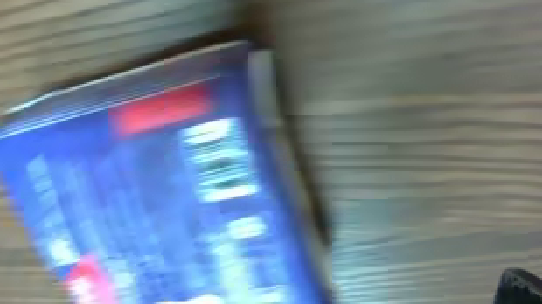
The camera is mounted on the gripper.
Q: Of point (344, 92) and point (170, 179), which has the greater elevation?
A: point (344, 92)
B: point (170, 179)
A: B
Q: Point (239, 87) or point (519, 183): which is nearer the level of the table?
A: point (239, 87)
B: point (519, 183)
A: B
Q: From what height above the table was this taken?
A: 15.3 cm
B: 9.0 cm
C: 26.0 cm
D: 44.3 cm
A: C
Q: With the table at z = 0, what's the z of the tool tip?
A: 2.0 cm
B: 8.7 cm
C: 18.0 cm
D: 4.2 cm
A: C
